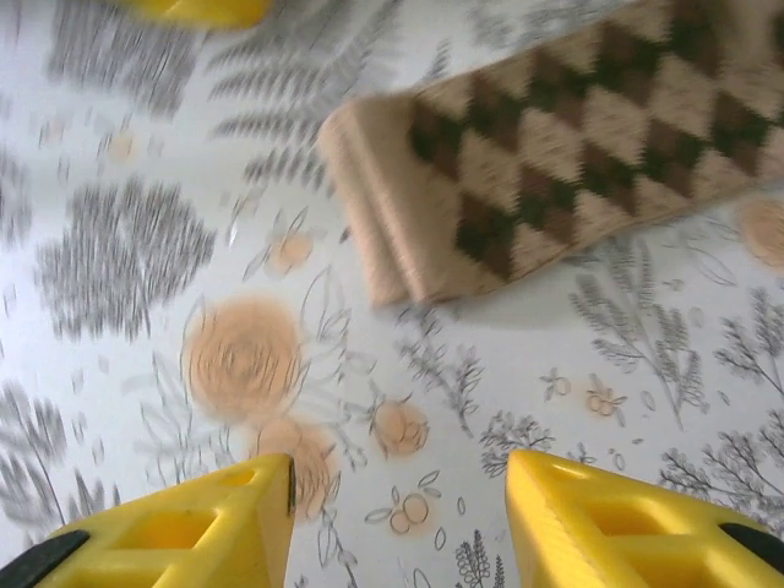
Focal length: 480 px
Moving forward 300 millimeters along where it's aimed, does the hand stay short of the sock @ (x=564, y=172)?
nope
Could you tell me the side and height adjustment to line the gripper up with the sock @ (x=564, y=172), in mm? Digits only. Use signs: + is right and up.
(61, 38)
